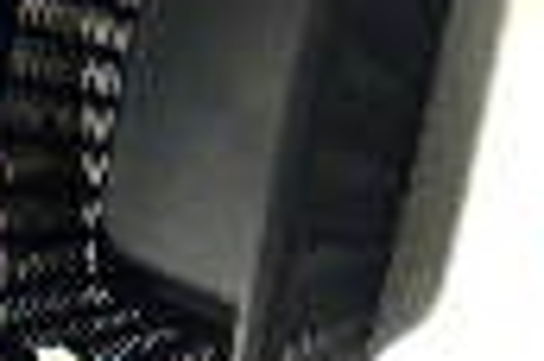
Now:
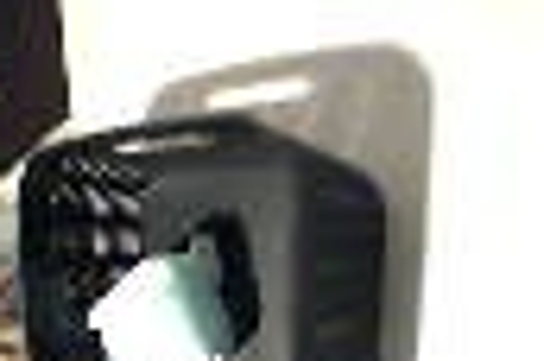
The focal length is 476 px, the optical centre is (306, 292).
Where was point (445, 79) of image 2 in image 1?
out of view
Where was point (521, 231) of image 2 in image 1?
out of view
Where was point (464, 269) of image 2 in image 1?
out of view
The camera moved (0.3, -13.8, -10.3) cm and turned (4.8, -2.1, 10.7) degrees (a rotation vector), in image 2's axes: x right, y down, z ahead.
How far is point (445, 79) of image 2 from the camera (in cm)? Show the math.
Same point in image 1: out of view, so can't triangulate
Depth by eye ≈ 30.3 cm
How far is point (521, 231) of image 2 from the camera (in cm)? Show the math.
Same point in image 1: out of view, so can't triangulate
Depth by eye ≈ 29.1 cm
